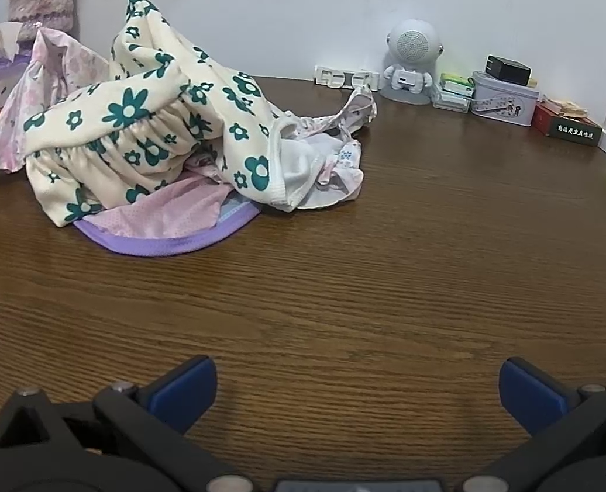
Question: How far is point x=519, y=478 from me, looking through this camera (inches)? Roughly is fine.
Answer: 2 inches

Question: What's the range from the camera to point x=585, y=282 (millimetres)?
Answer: 289 millimetres

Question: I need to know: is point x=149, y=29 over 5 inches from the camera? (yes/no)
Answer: yes

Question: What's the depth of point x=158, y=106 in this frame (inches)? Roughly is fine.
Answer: 11 inches

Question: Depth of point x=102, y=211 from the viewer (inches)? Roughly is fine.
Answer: 12 inches

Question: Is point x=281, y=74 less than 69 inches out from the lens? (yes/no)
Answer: yes

